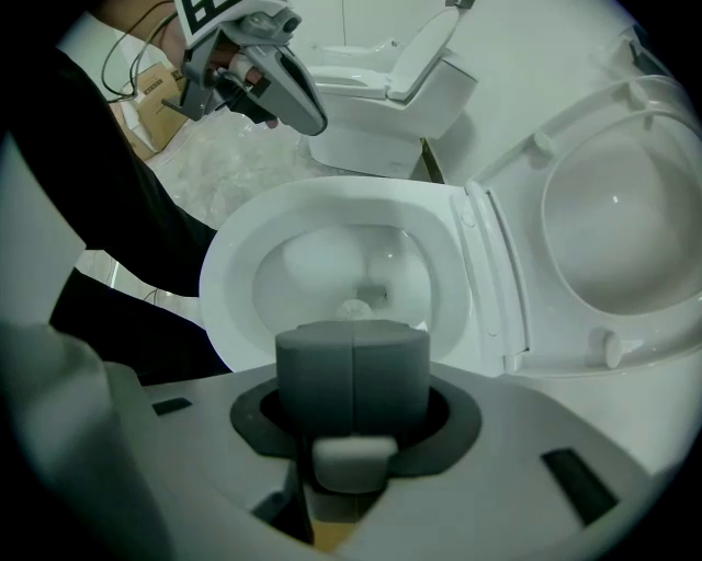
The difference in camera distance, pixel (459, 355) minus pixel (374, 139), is -42 cm.
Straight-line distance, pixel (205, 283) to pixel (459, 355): 38 cm.
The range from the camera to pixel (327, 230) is 34 cm.
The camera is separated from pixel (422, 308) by 36 cm.
